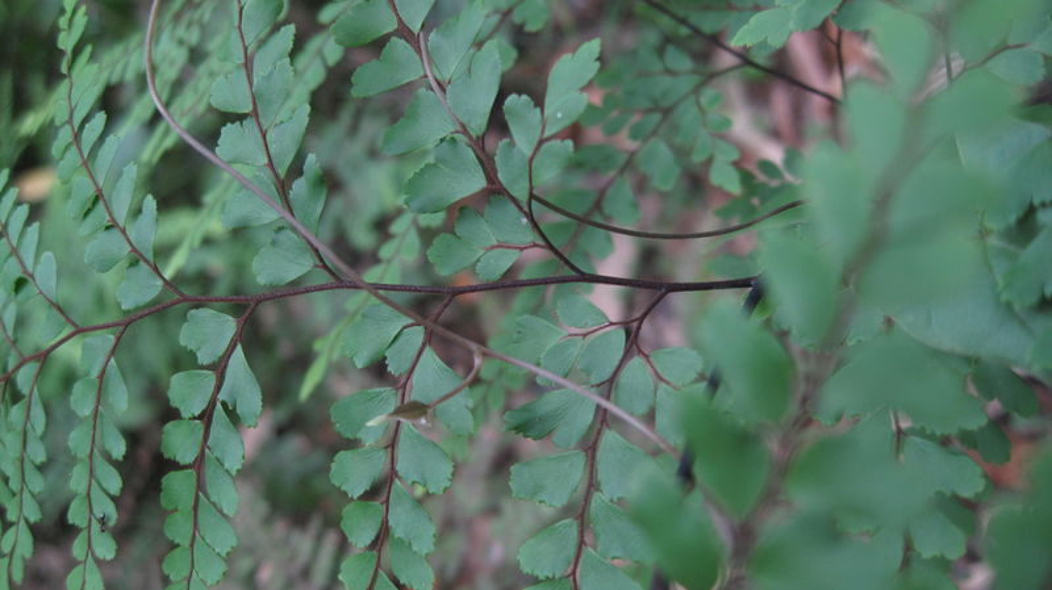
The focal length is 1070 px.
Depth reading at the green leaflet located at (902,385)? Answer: Maybe 125 millimetres.
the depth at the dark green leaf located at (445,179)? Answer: Approximately 202 millimetres.
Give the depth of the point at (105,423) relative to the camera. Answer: About 218 millimetres from the camera.
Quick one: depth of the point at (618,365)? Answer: 210 millimetres.
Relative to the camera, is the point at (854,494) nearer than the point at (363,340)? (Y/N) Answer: Y.
